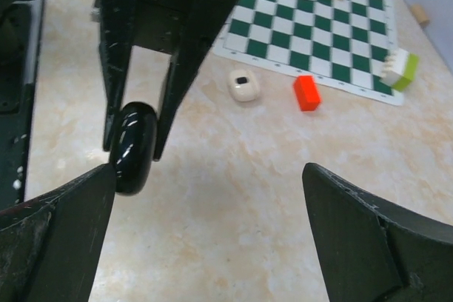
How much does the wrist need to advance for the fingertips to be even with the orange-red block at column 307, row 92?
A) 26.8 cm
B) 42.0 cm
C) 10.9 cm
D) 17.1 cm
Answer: A)
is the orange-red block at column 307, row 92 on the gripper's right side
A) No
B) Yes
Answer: B)
